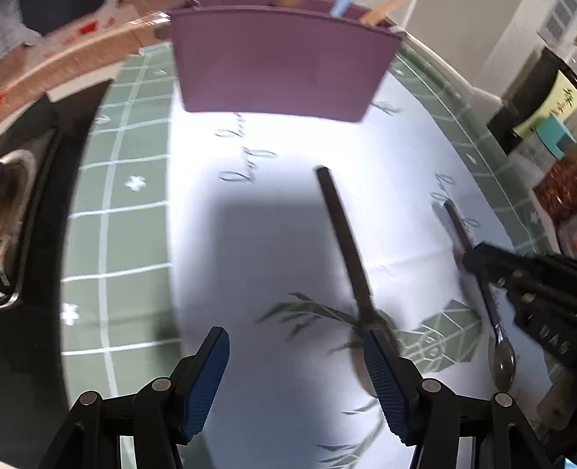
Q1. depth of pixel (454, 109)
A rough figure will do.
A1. 29 centimetres

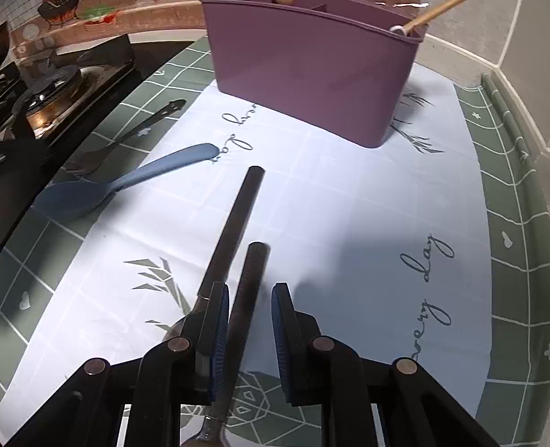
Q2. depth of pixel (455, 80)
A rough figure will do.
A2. 32 centimetres

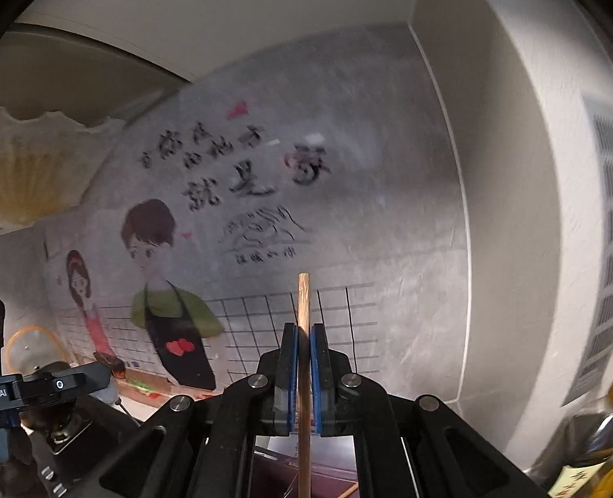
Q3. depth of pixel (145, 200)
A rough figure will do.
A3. 40 centimetres

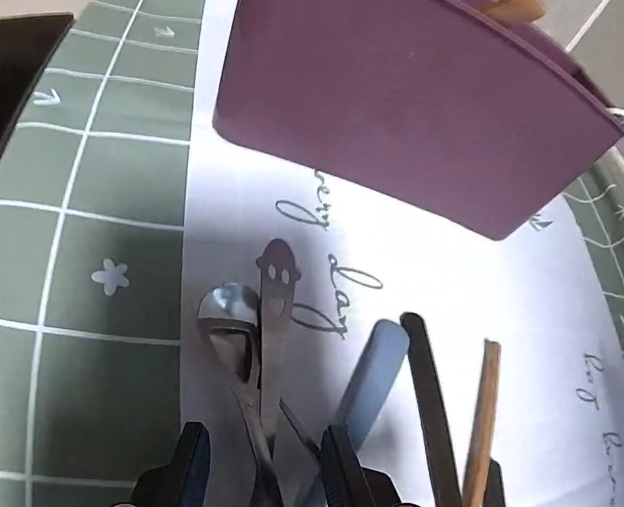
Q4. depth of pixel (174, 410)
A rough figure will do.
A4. 12 centimetres

